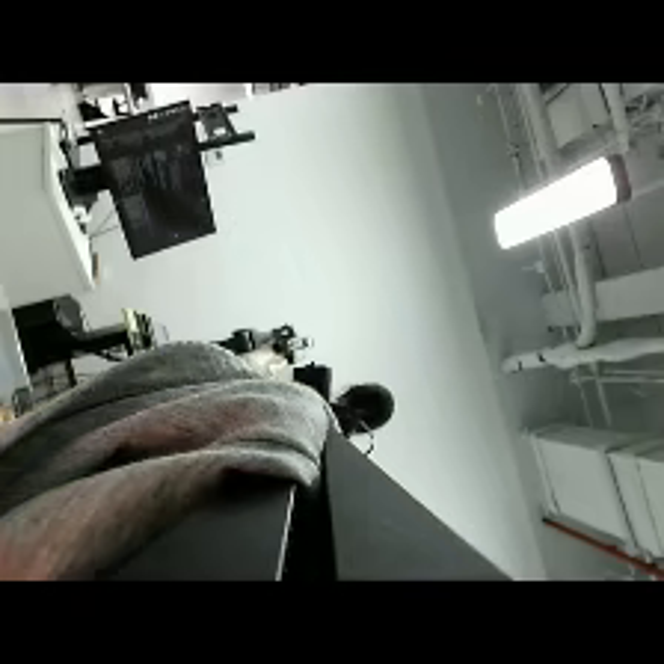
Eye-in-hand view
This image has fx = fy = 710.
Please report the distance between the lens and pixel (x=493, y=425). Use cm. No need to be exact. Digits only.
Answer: 476
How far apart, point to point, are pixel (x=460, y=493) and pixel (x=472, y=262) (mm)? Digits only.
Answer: 1544
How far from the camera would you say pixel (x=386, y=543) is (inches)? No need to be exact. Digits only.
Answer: 4
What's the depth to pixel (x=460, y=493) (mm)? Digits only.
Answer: 4704
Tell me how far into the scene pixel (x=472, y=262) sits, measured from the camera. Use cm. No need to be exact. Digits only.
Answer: 478
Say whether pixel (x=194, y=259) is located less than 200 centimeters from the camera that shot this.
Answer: no
